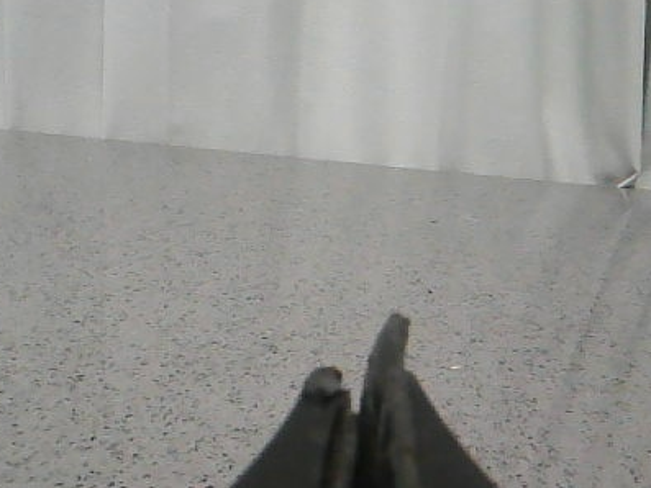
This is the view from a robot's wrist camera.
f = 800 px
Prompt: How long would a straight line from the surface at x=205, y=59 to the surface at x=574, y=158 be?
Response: 37.1 cm

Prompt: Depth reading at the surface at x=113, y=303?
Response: 42.2 cm

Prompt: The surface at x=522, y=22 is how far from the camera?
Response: 74.4 cm

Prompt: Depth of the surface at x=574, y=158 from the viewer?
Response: 79.0 cm

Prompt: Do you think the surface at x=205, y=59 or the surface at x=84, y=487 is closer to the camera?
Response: the surface at x=84, y=487

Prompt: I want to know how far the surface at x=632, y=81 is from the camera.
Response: 75.0 cm

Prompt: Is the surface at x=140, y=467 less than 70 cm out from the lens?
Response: yes

